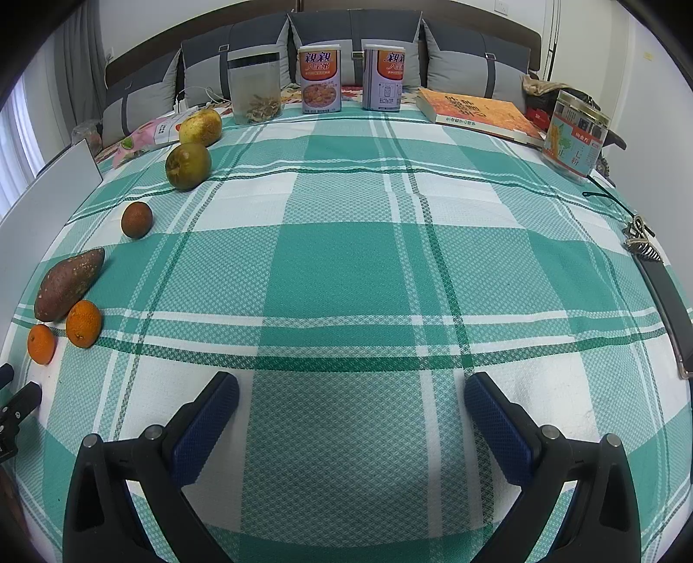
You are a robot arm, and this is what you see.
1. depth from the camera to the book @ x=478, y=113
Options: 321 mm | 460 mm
321 mm
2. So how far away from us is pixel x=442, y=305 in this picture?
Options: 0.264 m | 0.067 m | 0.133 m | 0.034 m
0.133 m
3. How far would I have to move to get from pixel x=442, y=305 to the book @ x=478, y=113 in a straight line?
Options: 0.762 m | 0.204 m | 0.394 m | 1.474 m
0.394 m
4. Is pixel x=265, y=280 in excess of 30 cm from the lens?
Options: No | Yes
No
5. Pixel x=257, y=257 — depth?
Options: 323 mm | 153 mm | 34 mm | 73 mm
153 mm
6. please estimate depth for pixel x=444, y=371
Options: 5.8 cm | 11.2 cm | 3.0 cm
11.2 cm
